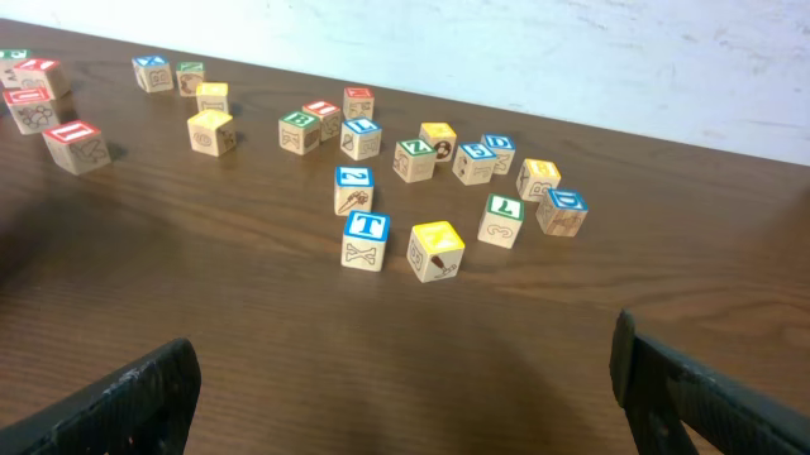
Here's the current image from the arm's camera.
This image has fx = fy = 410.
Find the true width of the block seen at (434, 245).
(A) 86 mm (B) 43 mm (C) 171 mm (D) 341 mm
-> (B)
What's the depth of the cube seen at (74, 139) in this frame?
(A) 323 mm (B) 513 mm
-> (A)
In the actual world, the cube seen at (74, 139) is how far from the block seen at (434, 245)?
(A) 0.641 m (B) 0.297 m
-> (B)
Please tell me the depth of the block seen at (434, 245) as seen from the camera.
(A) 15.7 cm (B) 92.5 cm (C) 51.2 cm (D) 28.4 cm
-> (D)
